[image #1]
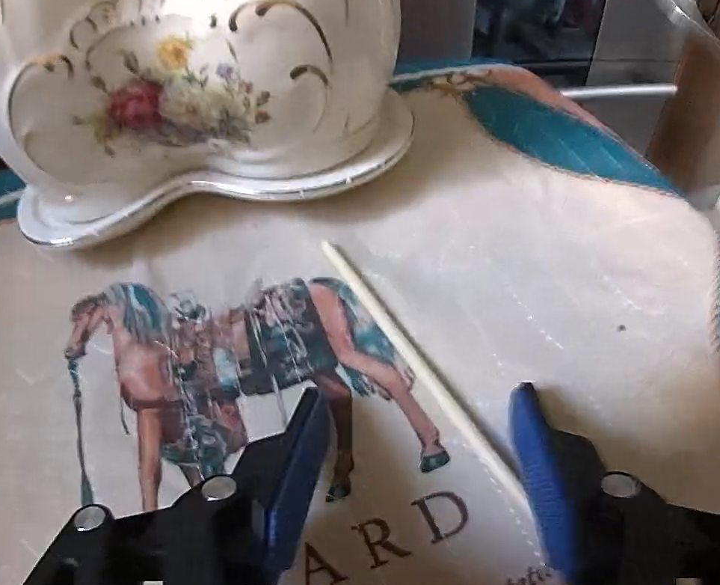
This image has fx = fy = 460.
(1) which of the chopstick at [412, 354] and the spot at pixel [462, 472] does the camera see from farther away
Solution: the chopstick at [412, 354]
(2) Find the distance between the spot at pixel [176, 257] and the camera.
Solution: 17.3 cm
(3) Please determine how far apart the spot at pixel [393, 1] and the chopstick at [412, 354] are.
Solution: 12.2 cm
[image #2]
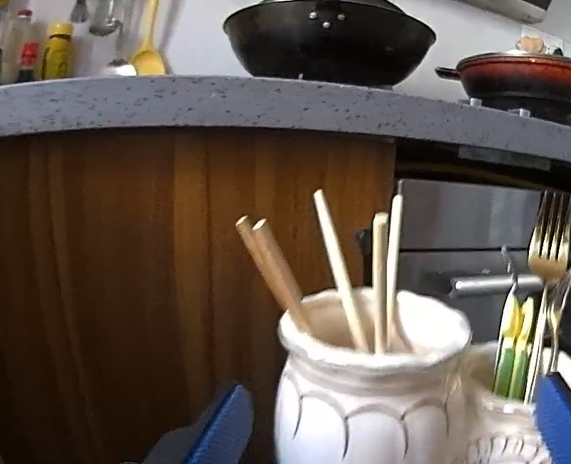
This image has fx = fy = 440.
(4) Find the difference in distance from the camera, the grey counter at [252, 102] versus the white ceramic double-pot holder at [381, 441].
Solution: 21.1 cm
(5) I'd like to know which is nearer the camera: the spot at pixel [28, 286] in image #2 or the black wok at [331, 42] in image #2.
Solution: the spot at pixel [28, 286] in image #2
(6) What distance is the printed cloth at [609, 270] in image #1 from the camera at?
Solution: 15.5 cm
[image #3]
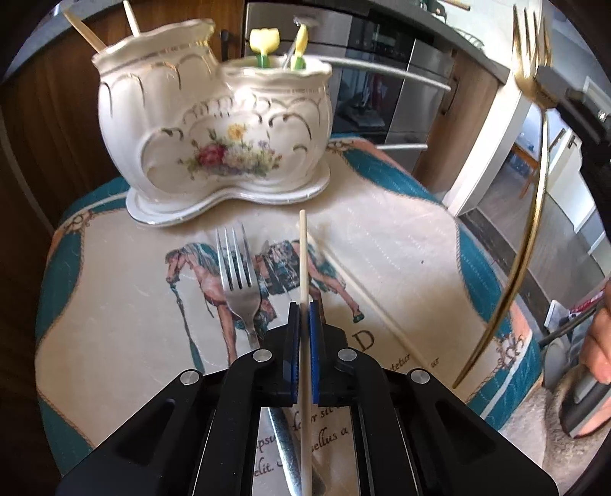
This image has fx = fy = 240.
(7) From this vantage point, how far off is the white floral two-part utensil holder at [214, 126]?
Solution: 12.2 cm
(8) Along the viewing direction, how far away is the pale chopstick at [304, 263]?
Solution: 14.6 cm
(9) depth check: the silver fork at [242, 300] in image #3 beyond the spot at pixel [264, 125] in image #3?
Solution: yes
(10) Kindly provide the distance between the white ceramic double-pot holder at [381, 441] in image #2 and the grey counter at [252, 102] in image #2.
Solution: 29.3 cm
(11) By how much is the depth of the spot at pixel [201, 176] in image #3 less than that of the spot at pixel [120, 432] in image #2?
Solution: 27.1 cm
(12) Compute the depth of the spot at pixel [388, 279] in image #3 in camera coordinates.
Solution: 16.8 cm
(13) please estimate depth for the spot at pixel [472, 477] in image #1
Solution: 11.4 cm
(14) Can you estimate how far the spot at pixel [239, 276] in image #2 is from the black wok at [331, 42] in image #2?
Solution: 37.3 cm
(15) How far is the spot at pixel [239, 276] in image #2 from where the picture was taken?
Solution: 42.0 cm
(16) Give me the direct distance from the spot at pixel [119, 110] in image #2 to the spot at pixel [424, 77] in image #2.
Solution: 88.1 cm
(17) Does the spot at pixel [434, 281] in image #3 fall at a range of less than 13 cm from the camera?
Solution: no
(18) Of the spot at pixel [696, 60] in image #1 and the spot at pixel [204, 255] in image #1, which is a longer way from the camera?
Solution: the spot at pixel [696, 60] in image #1
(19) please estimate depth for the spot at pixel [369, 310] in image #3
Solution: 15.2 cm
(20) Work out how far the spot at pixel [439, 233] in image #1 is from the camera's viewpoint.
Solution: 17.3 cm
